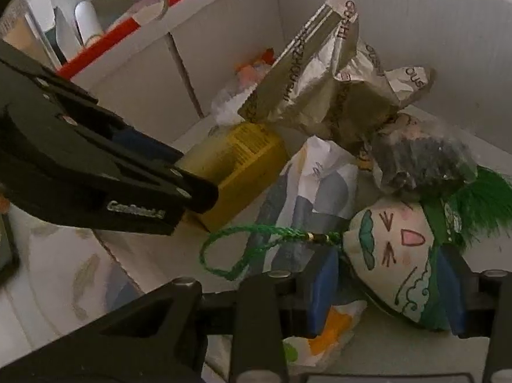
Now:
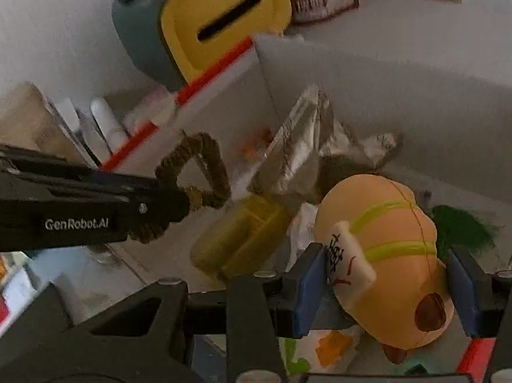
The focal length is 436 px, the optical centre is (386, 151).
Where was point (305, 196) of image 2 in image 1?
[310, 128]
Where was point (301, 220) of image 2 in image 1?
[305, 159]
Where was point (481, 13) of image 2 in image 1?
out of view
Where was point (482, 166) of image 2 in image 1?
out of view
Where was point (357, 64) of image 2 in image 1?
out of view
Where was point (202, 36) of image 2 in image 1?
out of view
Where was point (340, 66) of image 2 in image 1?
out of view
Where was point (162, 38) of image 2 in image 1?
out of view
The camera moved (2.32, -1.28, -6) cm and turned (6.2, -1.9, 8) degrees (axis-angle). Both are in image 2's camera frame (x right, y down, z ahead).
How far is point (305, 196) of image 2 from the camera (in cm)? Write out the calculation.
In image 1: (310, 128)
Lens distortion: small
Corrected for the turn = (310, 128) rotated by (-6.2, 1.9, -8) degrees = (326, 185)
Shift in x = 326 - 305 = 21 px
Pixels from centre = 326 - 386 = -60 px
Depth = (focal length * move right - pixels from centre * move ahead) / shift = (436 * 2.32 - (-60) * (-6)) / 21 = (1011.52 - 360) / 21 = 651.52 / 21 = 31.0 cm
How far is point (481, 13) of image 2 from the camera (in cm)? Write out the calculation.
In image 1: out of view, so can't triangulate
Estimated depth ≈ 54.0 cm
